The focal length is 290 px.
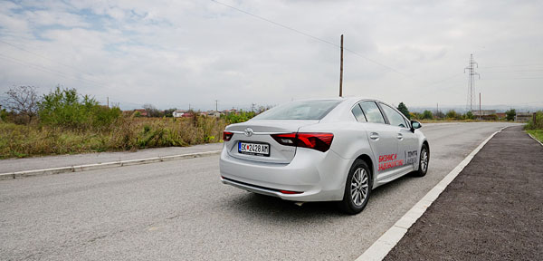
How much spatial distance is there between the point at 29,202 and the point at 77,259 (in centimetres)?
255

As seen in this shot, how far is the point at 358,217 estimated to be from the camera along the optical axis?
3.60 meters

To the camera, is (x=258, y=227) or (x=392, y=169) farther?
(x=392, y=169)

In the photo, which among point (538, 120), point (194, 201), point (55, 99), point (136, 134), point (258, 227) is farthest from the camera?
point (538, 120)

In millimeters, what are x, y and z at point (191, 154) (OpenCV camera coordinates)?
(-2527, 757, 9086)

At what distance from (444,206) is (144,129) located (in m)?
10.2

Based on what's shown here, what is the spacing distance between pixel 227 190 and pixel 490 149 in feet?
34.2

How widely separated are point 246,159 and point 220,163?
53cm

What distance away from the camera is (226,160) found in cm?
385

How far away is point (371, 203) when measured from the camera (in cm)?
415

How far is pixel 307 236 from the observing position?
303 cm

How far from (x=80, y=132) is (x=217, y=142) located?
548cm

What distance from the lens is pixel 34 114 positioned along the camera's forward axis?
564 inches

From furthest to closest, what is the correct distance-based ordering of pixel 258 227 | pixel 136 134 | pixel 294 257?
pixel 136 134 > pixel 258 227 > pixel 294 257

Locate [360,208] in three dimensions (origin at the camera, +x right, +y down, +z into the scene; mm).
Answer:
(1150, 1009, 3713)

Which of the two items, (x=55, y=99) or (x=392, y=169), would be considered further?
(x=55, y=99)

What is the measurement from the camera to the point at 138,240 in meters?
2.97

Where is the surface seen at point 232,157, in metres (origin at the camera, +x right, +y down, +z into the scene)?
(-0.53, 0.36, 3.85)

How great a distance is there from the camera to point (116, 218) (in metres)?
3.60

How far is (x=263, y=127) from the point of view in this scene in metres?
3.46

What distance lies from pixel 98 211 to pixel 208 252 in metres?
2.13

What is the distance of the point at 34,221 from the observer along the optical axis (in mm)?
3516

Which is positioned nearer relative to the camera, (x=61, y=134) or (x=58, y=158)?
(x=58, y=158)
